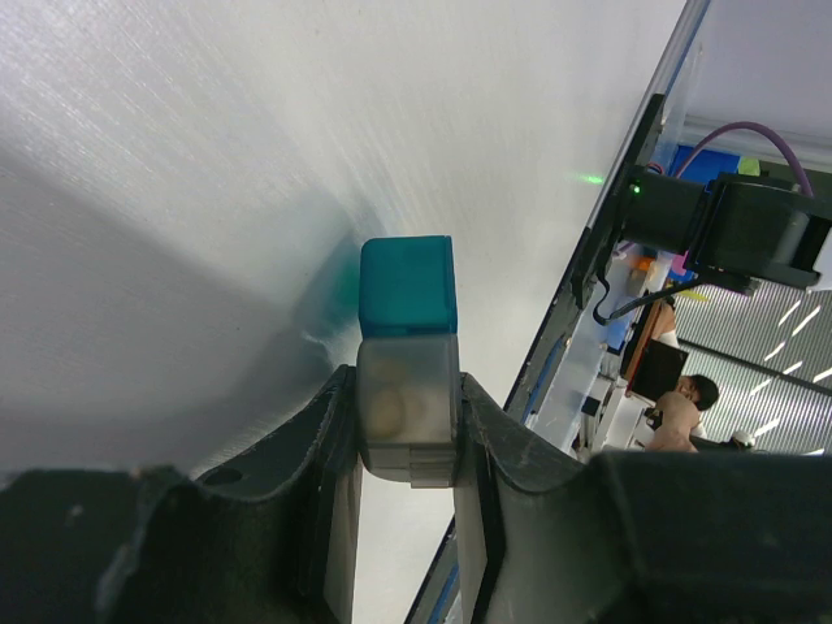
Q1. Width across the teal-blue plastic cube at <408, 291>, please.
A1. ~2.2 centimeters

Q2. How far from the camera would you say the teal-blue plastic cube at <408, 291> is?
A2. ~12.1 centimeters

